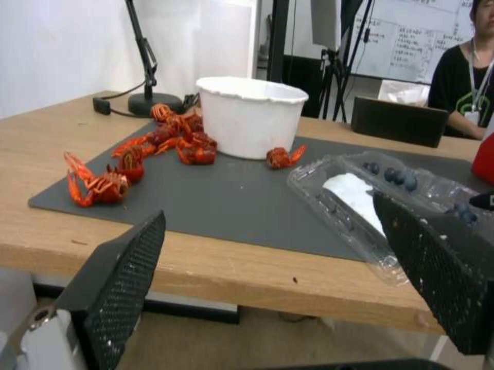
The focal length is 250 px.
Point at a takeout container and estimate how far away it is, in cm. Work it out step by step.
Location: (251, 116)
Edge pixels: (202, 112), (297, 125)
Span in the image = sqrt((297 - 202)^2 + (125 - 112)^2) = 96 px
Real span: about 17.7 cm
Distance = focal length * real span / span in the image = 250 * 17.7 / 96 = 46.1 cm
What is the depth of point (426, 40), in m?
2.30
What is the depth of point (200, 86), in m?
0.46
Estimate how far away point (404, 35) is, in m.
2.29
